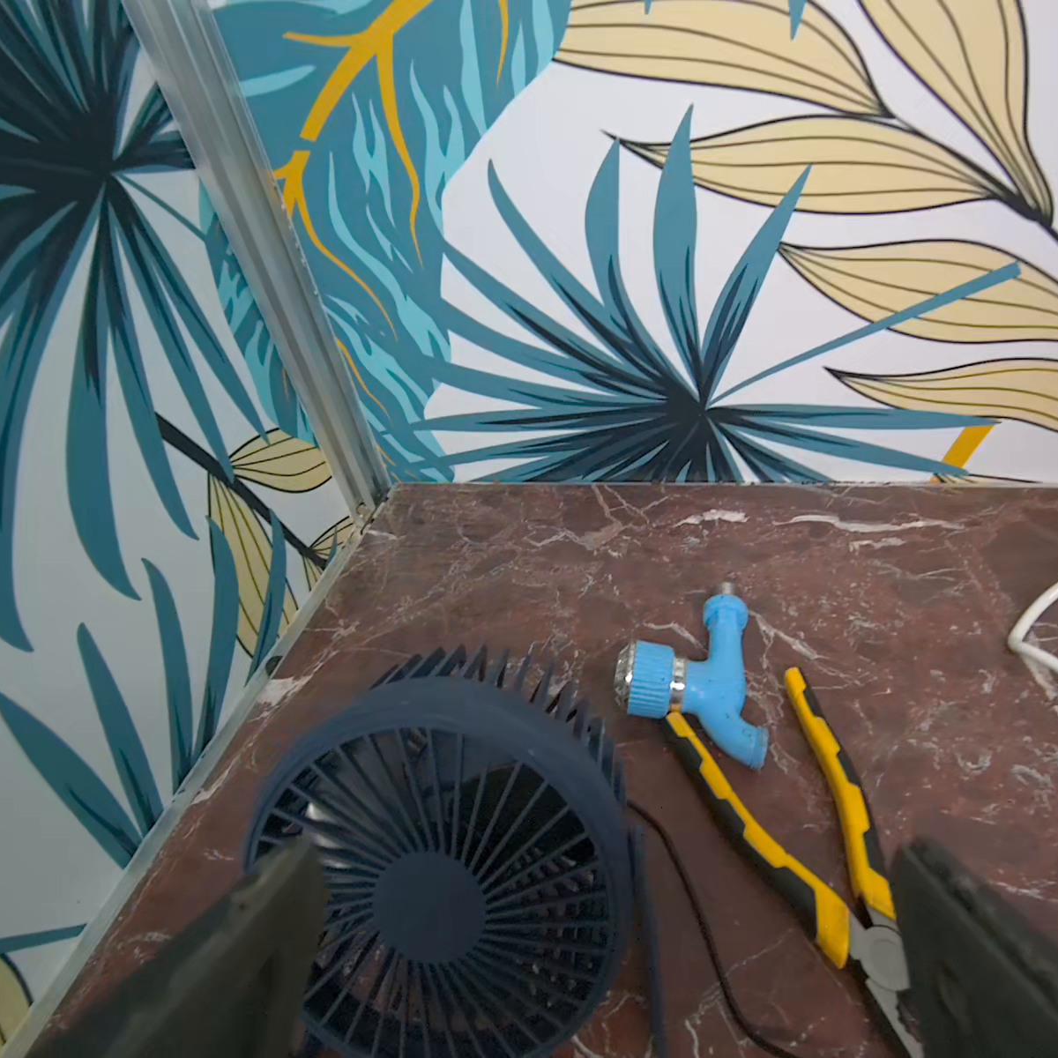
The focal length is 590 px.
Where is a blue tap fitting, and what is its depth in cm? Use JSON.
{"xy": [661, 681], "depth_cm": 31.5}
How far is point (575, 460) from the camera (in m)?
0.529
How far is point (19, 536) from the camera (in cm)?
30.0
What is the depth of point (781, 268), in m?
0.412
